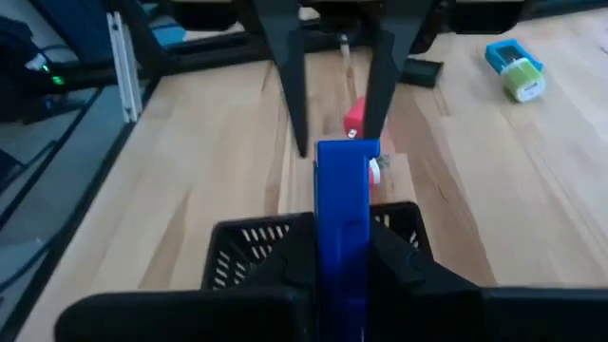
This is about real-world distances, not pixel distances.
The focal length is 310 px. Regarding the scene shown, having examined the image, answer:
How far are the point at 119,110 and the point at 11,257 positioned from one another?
235 mm

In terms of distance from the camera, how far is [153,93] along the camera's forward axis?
478 mm

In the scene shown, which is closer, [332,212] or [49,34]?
[332,212]

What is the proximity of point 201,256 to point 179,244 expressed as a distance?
30 mm

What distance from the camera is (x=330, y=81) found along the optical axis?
41.3 cm

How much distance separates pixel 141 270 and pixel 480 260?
29.4cm

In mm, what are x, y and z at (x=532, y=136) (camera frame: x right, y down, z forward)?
(217, -34, 298)

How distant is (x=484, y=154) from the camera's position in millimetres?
296

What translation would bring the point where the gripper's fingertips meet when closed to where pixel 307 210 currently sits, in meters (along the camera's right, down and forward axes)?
(-0.013, 0.019, 0.185)

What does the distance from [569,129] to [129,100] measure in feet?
1.775

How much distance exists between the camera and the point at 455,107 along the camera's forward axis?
341 millimetres

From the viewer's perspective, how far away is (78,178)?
1.264ft

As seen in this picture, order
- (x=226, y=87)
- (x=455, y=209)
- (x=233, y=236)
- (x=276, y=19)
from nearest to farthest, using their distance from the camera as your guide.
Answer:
1. (x=276, y=19)
2. (x=233, y=236)
3. (x=455, y=209)
4. (x=226, y=87)

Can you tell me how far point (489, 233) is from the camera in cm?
24.8

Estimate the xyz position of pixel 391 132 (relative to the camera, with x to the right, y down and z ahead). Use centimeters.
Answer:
(8.9, -4.2, 33.7)

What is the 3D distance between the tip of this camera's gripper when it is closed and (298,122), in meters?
0.046

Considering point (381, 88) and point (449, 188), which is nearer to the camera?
point (381, 88)

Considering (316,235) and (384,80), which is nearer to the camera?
(316,235)

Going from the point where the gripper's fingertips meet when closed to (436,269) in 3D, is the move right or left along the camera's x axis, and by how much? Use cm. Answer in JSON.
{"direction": "right", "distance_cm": 1.7}

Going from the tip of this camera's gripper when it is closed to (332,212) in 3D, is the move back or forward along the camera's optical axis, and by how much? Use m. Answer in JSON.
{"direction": "back", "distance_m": 0.031}

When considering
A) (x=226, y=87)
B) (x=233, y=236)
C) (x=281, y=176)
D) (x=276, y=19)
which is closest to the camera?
(x=276, y=19)

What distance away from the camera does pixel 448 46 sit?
0.413 meters

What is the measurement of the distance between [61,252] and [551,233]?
0.454m

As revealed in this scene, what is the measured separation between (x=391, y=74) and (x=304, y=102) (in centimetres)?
3.7

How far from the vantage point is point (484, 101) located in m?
0.339

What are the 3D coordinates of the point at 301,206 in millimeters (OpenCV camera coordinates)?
(-8, 34, 298)

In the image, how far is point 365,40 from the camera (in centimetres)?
44.2
